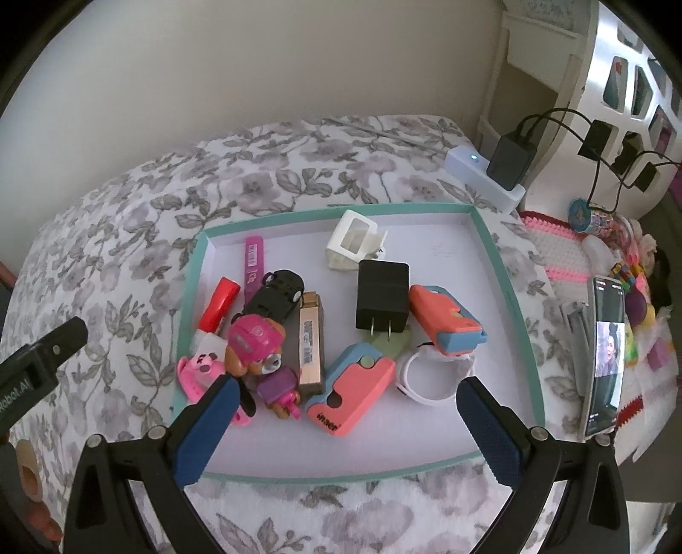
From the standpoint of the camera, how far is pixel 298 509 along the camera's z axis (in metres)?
0.15

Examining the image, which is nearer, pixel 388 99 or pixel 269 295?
pixel 269 295

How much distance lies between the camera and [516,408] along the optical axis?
0.593 ft

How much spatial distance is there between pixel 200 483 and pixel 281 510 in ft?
0.25

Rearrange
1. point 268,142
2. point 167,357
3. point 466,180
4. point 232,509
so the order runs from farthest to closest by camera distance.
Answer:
1. point 268,142
2. point 466,180
3. point 167,357
4. point 232,509

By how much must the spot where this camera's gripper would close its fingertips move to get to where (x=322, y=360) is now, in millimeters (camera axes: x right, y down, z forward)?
(-17, 6, 51)

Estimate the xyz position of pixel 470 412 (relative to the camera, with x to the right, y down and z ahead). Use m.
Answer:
(0.049, 0.044, 0.088)

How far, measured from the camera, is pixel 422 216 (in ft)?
0.84

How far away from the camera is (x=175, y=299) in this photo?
24.0cm

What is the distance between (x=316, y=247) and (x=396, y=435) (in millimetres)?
186

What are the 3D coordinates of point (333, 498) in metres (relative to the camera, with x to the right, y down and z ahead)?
(-0.009, 0.152, 0.160)

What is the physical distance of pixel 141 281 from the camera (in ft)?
0.83

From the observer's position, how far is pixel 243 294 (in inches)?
9.34

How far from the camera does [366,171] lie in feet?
1.00

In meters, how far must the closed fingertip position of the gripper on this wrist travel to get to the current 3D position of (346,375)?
0.06

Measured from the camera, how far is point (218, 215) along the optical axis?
11.34 inches

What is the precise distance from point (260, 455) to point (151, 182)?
47.5 cm

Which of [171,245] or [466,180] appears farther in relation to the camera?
[466,180]

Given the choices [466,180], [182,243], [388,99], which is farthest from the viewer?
[388,99]

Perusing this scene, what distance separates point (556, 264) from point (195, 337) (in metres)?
0.42

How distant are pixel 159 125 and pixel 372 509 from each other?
2.290ft

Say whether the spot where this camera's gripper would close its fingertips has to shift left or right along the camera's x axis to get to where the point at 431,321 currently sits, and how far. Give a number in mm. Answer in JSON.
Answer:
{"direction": "right", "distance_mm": 58}

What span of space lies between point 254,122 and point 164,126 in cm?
20.5

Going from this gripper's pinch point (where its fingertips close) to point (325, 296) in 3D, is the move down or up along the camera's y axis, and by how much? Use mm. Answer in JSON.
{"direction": "up", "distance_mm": 40}

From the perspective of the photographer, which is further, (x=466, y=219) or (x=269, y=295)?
(x=466, y=219)

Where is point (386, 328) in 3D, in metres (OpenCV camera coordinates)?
(0.031, 0.021, 0.196)

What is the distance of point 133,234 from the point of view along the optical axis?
28.8 cm
